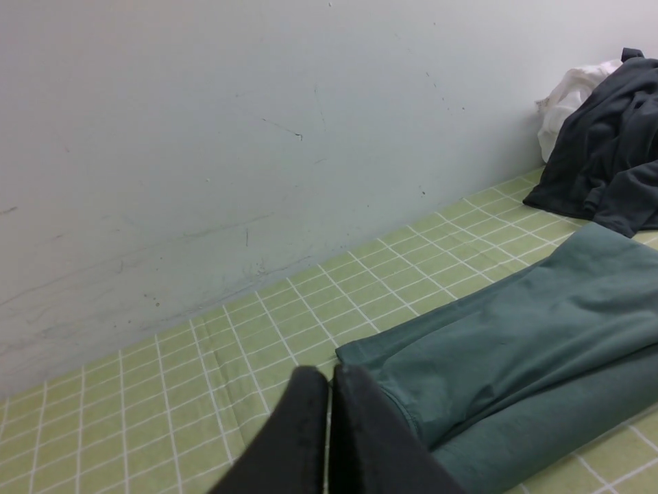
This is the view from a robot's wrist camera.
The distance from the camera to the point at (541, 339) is 52.3 centimeters.
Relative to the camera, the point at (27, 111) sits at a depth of 65.9 centimeters.
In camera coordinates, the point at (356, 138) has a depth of 85.1 centimeters.
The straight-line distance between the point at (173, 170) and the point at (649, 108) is 58.4 centimeters.
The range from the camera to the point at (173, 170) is 75.6 centimeters.
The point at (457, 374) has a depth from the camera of 51.4 centimeters.
